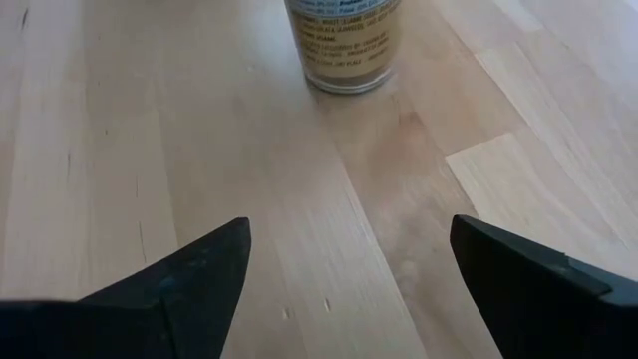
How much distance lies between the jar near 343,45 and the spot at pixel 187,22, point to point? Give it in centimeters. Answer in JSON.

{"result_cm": 14.4}

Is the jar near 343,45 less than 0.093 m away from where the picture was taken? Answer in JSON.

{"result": false}

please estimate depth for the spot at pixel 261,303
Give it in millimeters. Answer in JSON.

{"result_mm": 146}

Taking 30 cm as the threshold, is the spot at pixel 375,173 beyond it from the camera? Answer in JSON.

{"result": false}

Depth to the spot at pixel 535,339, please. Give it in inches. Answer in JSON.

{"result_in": 2.8}

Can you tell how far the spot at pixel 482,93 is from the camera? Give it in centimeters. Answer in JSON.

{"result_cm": 17.9}

